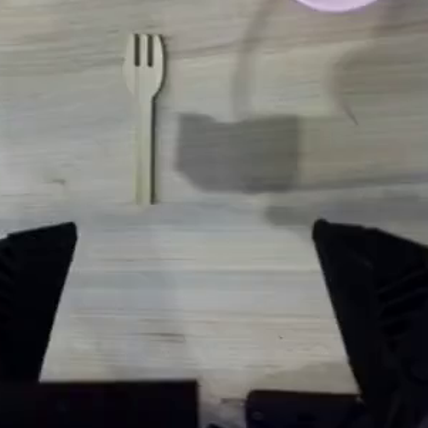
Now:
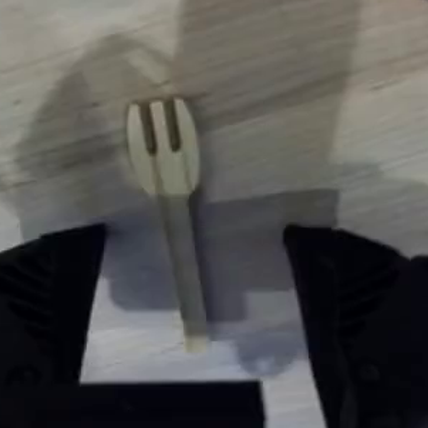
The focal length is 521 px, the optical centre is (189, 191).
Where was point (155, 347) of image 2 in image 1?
[118, 199]
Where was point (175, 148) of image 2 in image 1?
[149, 65]
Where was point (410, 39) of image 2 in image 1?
[290, 26]
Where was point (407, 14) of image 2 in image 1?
[290, 11]
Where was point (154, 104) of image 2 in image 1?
[142, 36]
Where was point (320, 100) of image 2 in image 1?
[236, 53]
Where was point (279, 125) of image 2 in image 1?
[211, 64]
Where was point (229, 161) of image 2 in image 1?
[180, 81]
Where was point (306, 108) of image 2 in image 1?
[228, 57]
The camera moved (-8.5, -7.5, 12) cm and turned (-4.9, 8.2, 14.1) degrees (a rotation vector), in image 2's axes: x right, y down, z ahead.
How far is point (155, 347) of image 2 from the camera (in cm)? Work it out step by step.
Match in image 1: (118, 199)
Lens distortion: small
Corrected for the turn = (118, 199) rotated by (4.9, -8.2, -14.1) degrees = (39, 181)
Disparity in y = 181 - 347 = -166 px
Pixels from centre = 181 - 191 = -10 px
Depth = (focal length × move down - pixels from centre × move ahead) / disparity = (521 × (-7.5) - (-10) × 12) / (-166) = (-3907.5 - (-120)) / (-166) = -3787.5 / (-166) = 22.8 cm
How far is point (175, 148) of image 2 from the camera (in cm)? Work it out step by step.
Match in image 1: (149, 65)
Lens distortion: small
Corrected for the turn = (149, 65) rotated by (4.9, -8.2, -14.1) degrees = (34, 37)
Disparity in x = 34 - 175 = -141 px
Pixels from centre = 34 - 189 = -155 px
Depth = (focal length × move right - pixels from centre × move ahead) / disparity = (521 × (-8.5) - (-155) × 12) / (-141) = (-4428.5 - (-1860)) / (-141) = -2568.5 / (-141) = 18.2 cm
